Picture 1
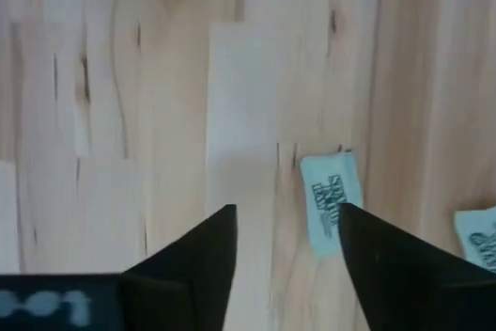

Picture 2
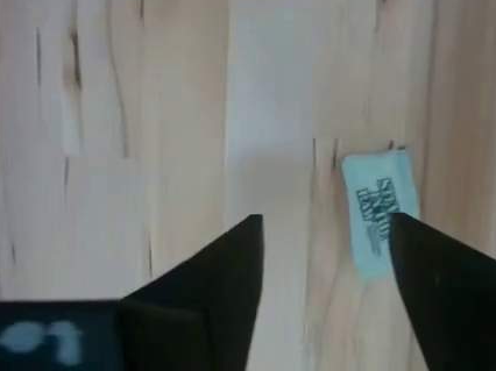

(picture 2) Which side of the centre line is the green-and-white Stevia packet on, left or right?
right
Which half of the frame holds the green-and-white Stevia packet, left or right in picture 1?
right
